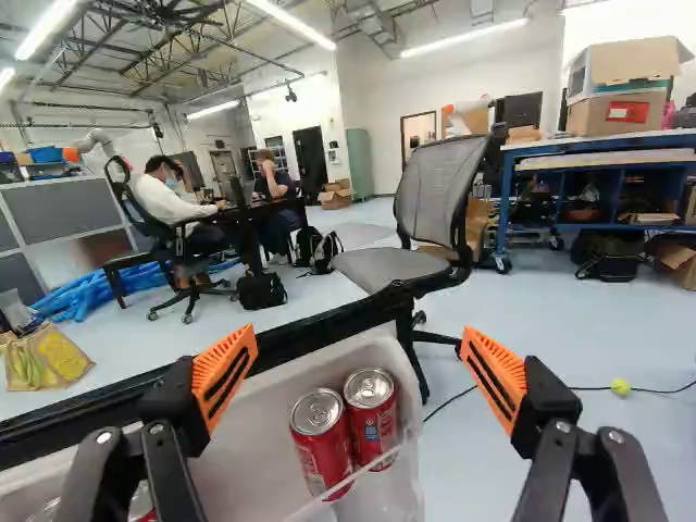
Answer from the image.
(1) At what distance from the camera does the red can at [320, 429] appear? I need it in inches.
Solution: 9.5 in
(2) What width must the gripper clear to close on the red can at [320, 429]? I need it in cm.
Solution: 5.1 cm
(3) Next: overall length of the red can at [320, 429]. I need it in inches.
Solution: 3.6 in
